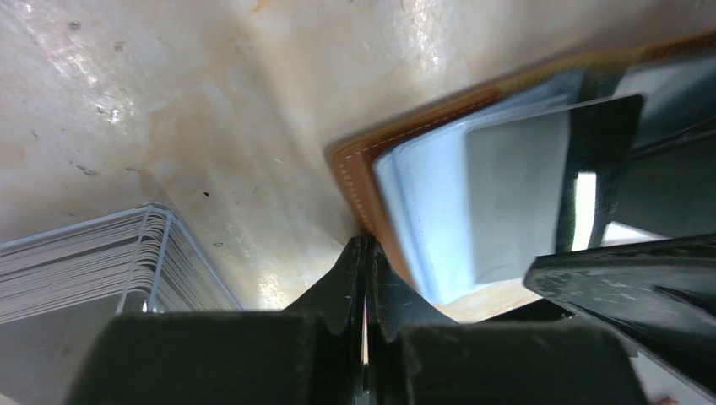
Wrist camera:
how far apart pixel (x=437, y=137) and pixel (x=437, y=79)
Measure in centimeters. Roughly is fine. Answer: 2
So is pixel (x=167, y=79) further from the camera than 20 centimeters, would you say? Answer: no
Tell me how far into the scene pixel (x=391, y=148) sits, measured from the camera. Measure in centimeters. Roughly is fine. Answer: 12
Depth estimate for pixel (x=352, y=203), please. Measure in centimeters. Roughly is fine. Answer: 13
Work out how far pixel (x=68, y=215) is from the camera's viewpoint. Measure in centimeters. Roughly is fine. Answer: 11
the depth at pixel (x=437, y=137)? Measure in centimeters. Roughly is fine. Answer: 12
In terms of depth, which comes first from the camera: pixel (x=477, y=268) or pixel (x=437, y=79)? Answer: pixel (x=437, y=79)
